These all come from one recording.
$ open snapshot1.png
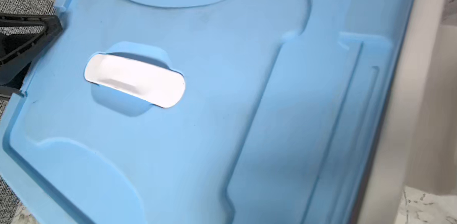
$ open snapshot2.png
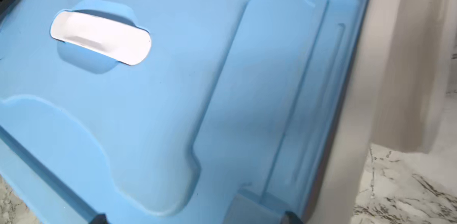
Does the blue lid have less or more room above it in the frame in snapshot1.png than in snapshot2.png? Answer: more
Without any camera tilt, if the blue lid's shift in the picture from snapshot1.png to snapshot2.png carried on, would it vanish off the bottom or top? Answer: top
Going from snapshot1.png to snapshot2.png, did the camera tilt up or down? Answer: down
